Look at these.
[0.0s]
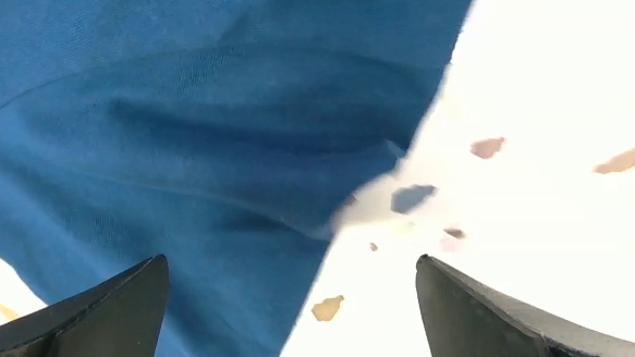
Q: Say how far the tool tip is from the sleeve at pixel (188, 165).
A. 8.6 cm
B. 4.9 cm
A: B
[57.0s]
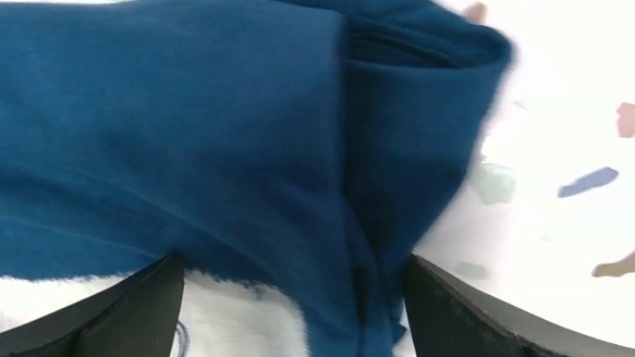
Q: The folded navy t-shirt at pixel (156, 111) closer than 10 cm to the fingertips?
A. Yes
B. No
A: A
